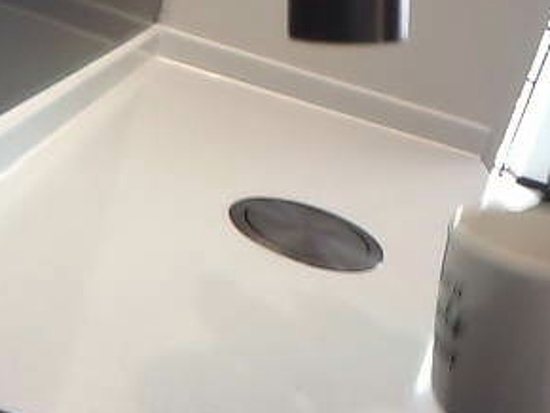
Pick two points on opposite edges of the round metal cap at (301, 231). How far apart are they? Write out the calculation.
True size ~ 16.7 cm
Edge pixels: (232, 204), (380, 263)
Size in the image = sqrt((380 - 232)**2 + (263 - 204)**2) = 159 px
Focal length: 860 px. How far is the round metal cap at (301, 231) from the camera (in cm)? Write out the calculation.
Depth = focal length * true size / size in the image = 860 * 16.7 / 159 = 90.3 cm
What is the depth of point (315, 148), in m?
1.210
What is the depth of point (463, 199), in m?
1.190
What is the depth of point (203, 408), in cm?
55.3
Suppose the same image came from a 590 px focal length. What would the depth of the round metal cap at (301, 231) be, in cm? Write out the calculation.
Depth = focal length * true size / size in the image = 590 * 16.7 / 159 = 62.0 cm
